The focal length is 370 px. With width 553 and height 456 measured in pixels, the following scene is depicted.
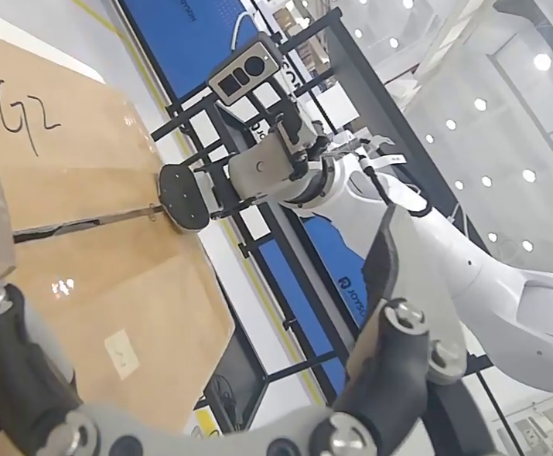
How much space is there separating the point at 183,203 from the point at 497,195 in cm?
607.1

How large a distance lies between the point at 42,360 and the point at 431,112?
20.532 ft

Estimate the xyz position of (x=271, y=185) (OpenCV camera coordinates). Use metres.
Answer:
(-0.004, -0.034, 0.306)

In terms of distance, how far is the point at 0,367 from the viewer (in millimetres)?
61

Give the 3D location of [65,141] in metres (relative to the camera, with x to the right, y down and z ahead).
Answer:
(-0.120, -0.049, 0.191)

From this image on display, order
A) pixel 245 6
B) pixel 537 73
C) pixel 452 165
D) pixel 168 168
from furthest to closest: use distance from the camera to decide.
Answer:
1. pixel 452 165
2. pixel 537 73
3. pixel 245 6
4. pixel 168 168

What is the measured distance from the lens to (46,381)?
0.06 meters

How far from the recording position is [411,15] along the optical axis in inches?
195.65

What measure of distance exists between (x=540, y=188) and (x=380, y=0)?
3.17 meters

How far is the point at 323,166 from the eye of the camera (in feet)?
1.19

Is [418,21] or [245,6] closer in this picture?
[245,6]

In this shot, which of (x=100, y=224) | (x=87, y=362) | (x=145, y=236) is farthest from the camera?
(x=145, y=236)

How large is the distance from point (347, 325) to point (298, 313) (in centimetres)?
215.9

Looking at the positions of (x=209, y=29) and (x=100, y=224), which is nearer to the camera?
(x=100, y=224)

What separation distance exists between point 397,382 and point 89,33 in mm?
2944

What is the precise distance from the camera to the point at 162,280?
0.23 m

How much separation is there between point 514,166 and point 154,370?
598.5 cm

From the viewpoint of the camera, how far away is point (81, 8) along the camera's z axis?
93.22 inches

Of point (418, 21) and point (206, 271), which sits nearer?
point (206, 271)

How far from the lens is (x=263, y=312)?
2.99 metres

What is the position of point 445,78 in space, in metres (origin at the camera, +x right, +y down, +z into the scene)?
(2.362, -2.104, 5.451)

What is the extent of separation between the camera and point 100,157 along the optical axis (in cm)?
22.1

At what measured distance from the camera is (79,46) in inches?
81.65
